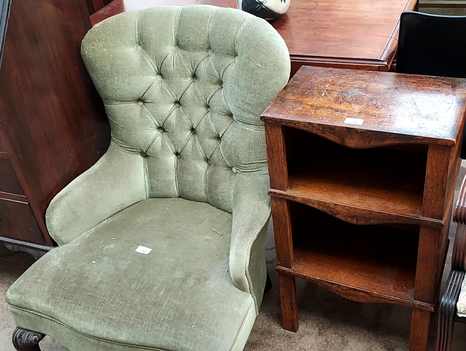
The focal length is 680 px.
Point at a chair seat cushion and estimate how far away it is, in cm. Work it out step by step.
Position in the image: (140, 284)
Edge pixels: (6, 297), (228, 275)
Size in pixels = sqrt((228 - 6)**2 + (297 - 275)**2) = 223 px
Real size ~ 51.3 cm
Depth = focal length * real size / size in pixels = 680 * 51.3 / 223 = 156.4 cm
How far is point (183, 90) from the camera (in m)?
1.75
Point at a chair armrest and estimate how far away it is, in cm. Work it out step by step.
Position in the image: (250, 234)
Edge pixels: (251, 175), (256, 311)
Size in pixels = sqrt((256 - 251)**2 + (311 - 175)**2) = 136 px
Real size ~ 31.8 cm
Depth = focal length * real size / size in pixels = 680 * 31.8 / 136 = 159.0 cm
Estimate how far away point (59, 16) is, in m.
1.72
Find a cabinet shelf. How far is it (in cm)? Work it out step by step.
Position in the image: (357, 181)
Edge pixels: (288, 164), (442, 221)
Size in pixels = sqrt((442 - 288)**2 + (221 - 164)**2) = 164 px
Real size ~ 38.1 cm
Depth = focal length * real size / size in pixels = 680 * 38.1 / 164 = 158.0 cm
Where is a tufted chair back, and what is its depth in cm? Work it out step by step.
Position in the image: (189, 94)
Edge pixels: (140, 10), (231, 209)
Size in pixels = sqrt((231 - 140)**2 + (209 - 10)**2) = 219 px
Real size ~ 56.4 cm
Depth = focal length * real size / size in pixels = 680 * 56.4 / 219 = 175.1 cm
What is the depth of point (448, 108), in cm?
141.8
